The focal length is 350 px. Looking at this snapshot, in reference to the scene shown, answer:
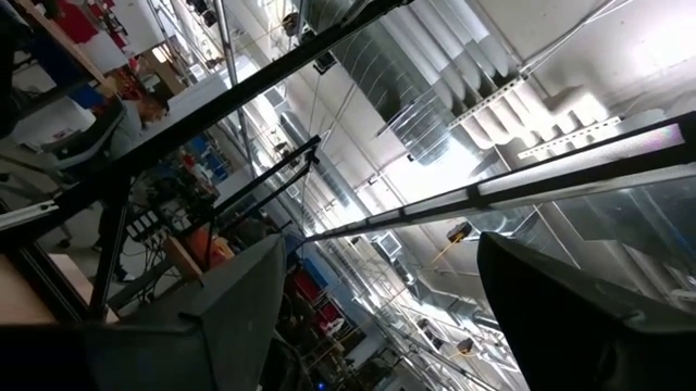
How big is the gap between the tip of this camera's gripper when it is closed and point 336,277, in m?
5.176

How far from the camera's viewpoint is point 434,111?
2694 mm

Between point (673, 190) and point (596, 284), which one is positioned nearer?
point (596, 284)

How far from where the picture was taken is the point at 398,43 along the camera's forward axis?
2.500m

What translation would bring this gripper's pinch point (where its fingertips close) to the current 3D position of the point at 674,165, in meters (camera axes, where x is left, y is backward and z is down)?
(-1.037, -0.999, -0.117)

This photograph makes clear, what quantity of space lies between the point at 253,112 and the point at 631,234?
430.7cm

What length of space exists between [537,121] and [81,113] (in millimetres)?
3206

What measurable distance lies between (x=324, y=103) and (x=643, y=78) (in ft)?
10.473

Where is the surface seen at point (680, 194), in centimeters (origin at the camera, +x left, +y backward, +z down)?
(-147.1, -153.1, -0.6)

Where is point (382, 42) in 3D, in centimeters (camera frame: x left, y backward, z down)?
(-27.4, -263.3, -115.5)

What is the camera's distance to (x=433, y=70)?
2428 millimetres

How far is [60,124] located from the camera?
264.3 centimetres

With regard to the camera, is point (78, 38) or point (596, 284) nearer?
point (596, 284)

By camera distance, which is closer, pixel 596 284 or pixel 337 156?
pixel 596 284

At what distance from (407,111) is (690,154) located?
1.953m

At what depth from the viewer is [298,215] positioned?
197.22 inches

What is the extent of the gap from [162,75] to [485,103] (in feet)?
10.599

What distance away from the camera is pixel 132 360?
1.62 inches

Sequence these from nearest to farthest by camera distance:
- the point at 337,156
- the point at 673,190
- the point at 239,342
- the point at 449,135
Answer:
the point at 239,342 < the point at 673,190 < the point at 449,135 < the point at 337,156

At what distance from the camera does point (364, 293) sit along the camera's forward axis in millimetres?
5155

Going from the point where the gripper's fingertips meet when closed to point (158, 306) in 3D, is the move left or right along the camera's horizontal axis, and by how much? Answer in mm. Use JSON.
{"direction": "left", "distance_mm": 44}

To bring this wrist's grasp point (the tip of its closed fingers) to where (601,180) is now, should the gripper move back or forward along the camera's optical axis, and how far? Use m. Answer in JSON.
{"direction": "forward", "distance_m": 1.225}

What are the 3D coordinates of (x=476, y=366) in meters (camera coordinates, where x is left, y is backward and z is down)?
(-1.748, -4.655, 2.272)

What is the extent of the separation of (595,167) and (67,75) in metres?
3.362

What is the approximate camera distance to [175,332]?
0.053 metres

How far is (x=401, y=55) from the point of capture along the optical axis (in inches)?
101.29

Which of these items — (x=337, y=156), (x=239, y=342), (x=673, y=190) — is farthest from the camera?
(x=337, y=156)
